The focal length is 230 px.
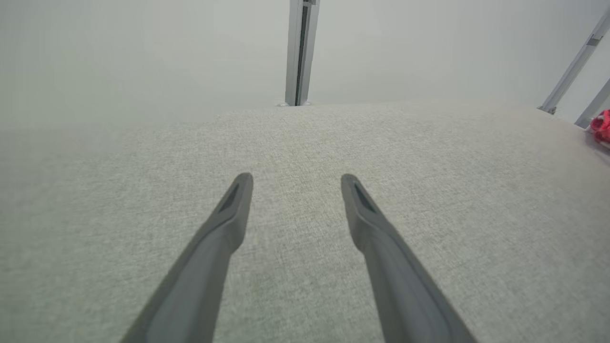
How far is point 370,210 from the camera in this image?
83 millimetres

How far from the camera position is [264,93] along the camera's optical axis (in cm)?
59.5

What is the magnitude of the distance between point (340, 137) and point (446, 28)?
637 millimetres

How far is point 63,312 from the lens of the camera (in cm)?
10.1

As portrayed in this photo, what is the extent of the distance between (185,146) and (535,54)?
1.16 meters

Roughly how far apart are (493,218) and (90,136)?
0.36 metres

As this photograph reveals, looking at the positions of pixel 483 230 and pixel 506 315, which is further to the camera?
pixel 483 230

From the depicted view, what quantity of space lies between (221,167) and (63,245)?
0.10 meters

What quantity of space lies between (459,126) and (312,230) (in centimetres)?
25.0

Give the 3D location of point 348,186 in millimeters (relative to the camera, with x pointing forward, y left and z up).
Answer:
(94, -18, -9)

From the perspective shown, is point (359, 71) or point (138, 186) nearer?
point (138, 186)

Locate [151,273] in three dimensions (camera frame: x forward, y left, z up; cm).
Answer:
(12.0, 8.0, -5.8)

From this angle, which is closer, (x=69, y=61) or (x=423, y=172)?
(x=423, y=172)

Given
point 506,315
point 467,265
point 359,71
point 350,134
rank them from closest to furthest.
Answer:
1. point 506,315
2. point 467,265
3. point 350,134
4. point 359,71

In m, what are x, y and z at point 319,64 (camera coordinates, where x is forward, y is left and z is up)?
(0.601, -0.039, 0.258)

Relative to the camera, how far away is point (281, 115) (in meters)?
0.28

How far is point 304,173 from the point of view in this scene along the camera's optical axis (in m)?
0.19

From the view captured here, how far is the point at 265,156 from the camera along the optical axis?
0.20 m

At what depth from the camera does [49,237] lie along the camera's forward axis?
0.429 feet

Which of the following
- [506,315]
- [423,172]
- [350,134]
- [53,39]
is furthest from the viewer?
[53,39]

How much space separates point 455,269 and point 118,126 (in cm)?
32.5

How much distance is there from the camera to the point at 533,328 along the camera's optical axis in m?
0.11

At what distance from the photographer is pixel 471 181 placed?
0.20 m
